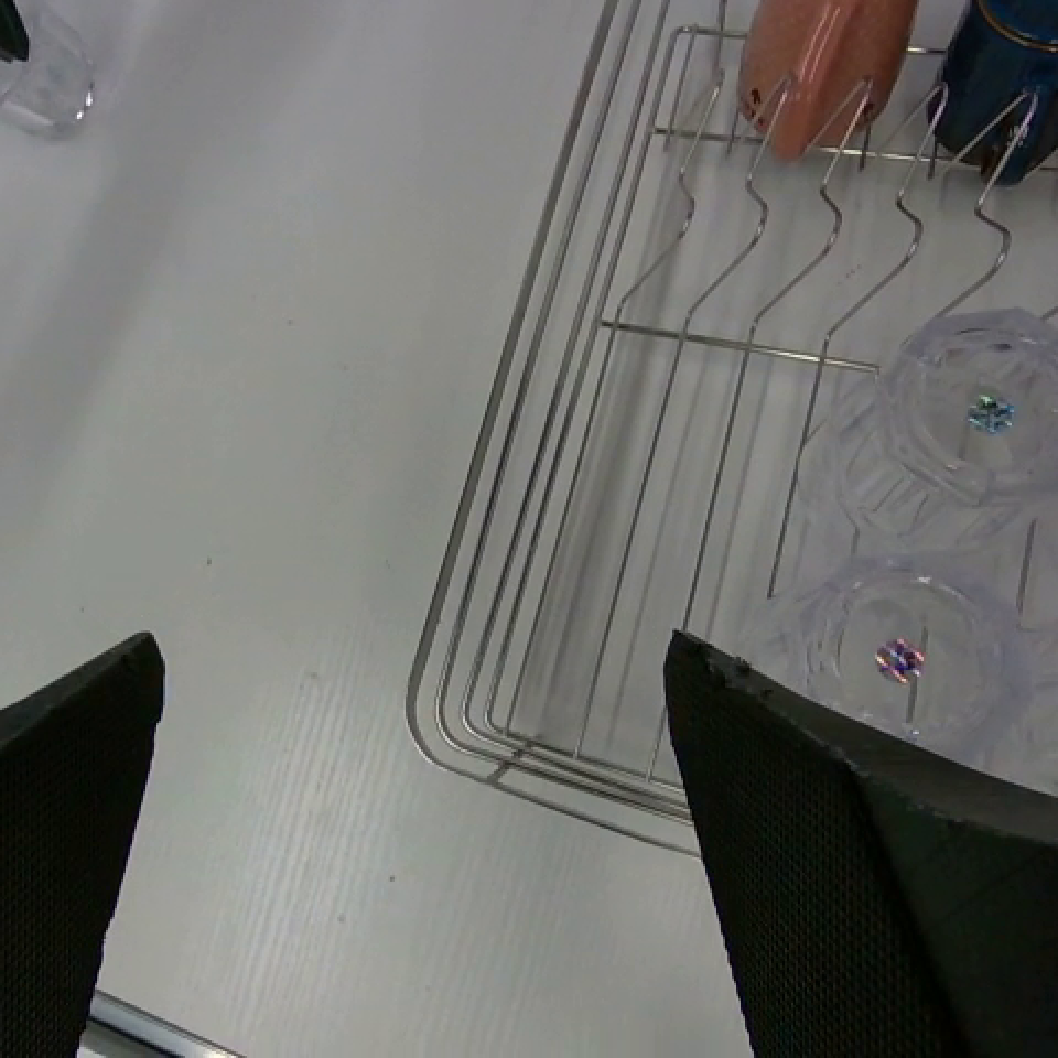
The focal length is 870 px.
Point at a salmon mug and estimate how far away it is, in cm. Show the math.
Pixel: (818, 67)
Edge pixels: (739, 80), (895, 80)
Apparent size = 895 − 739 = 156 px
True size ≈ 6.5 cm
Distance = focal length × true size / apparent size = 870 × 6.5 / 156 = 36.2 cm
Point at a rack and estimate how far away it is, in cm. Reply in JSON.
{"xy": [468, 662], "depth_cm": 39.8}
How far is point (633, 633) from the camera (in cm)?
38.4
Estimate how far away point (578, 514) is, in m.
0.404
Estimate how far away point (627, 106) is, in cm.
45.6
